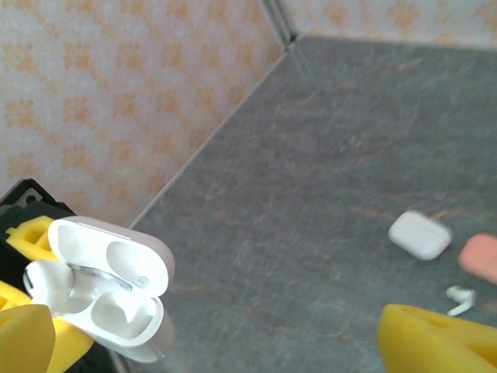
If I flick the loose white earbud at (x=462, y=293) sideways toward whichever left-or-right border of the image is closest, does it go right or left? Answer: right
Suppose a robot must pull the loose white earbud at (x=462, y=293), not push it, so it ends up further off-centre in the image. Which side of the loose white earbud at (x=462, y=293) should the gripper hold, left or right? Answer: right
